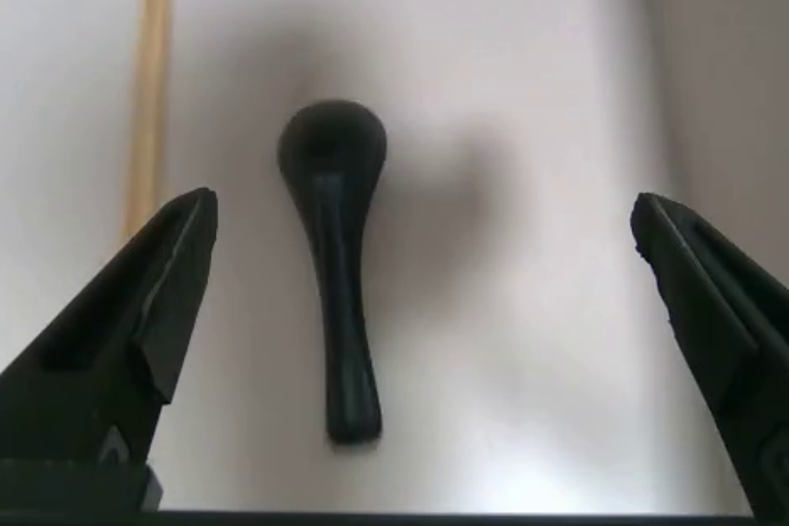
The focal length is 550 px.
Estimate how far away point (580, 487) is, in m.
0.221
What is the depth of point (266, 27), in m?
0.272
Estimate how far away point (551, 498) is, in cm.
22.4
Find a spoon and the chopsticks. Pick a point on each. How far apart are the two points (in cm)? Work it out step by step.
Spoon: at (335, 283), depth ≈ 23.7 cm
Chopsticks: at (157, 87), depth ≈ 26.4 cm
Offset across the image ≈ 12.7 cm
Depth offset = 26.4 - 23.7 = 2.7 cm
Total distance = sqrt(offset across the image^2 + depth offset^2) = sqrt(12.7^2 + 2.7^2) = 13.0 cm
